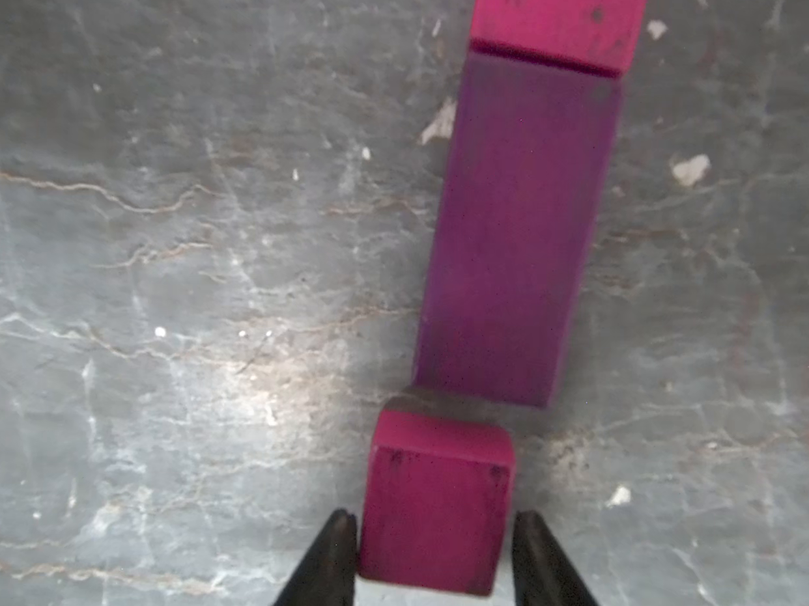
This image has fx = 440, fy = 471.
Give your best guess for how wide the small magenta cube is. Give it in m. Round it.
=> ~0.03 m.
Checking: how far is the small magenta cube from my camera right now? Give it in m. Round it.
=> ~0.09 m.
